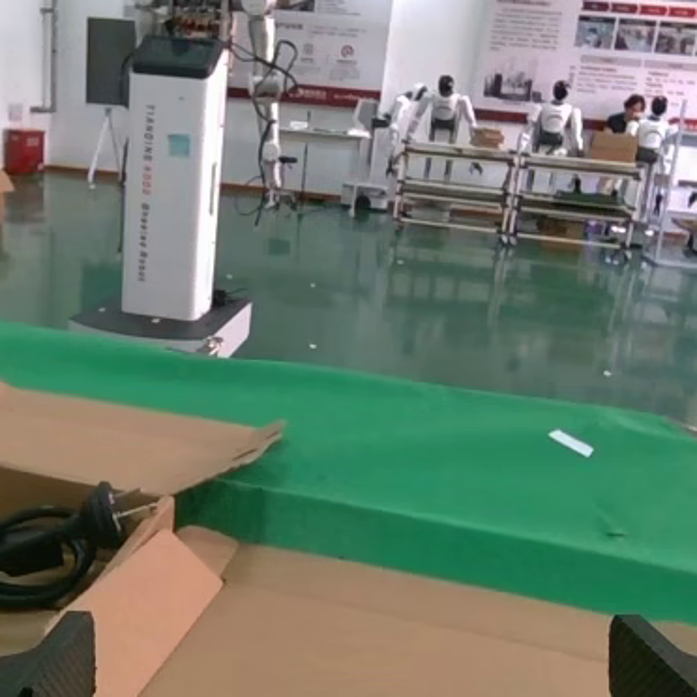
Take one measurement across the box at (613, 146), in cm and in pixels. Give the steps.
Actual size: about 34.7 cm
Endpoints: (590, 143), (637, 150)
Size in the image = sqrt((637 - 590)^2 + (150 - 143)^2) = 48 px
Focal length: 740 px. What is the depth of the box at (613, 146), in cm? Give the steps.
Distance = focal length * actual size / size in the image = 740 * 34.7 / 48 = 535.0 cm
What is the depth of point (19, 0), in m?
6.509
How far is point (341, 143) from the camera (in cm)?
649.4
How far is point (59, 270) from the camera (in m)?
4.158
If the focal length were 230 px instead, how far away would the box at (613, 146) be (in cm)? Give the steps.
Distance = focal length * actual size / size in the image = 230 * 34.7 / 48 = 166.3 cm
